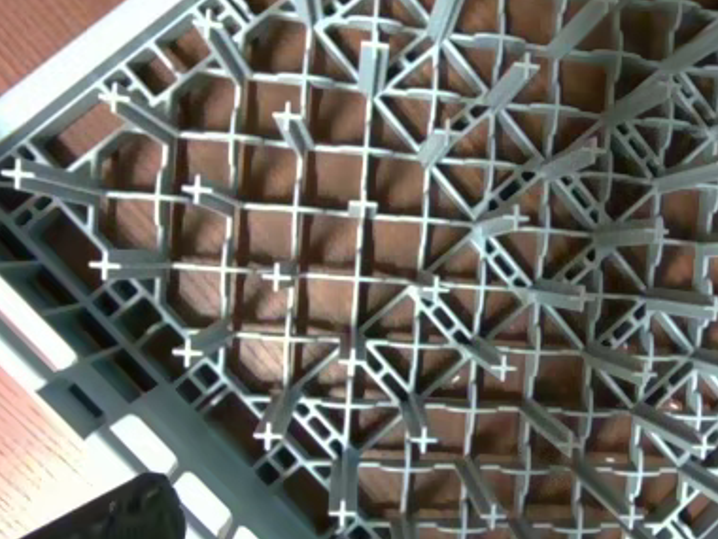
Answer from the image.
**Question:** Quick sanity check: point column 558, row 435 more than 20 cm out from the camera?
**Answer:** Yes

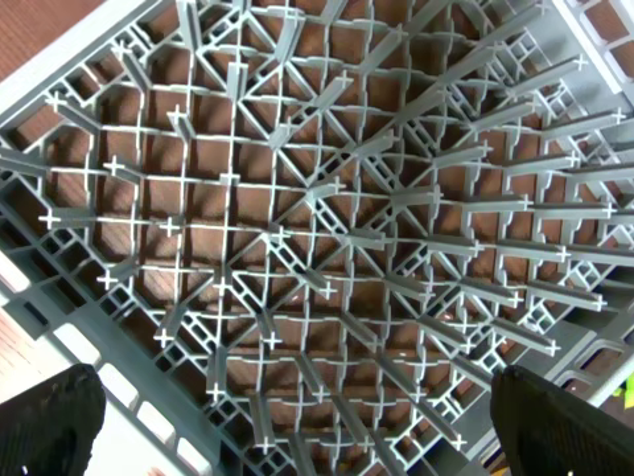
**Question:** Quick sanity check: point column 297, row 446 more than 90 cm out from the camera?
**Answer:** No

